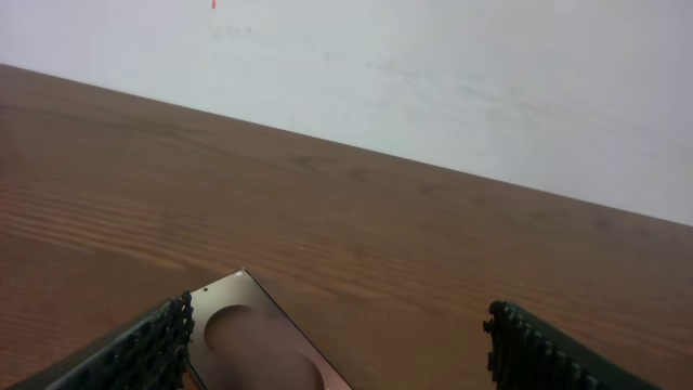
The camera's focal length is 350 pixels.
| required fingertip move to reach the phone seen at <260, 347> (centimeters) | left 6.3, then down 13.4, then forward 10.6 |
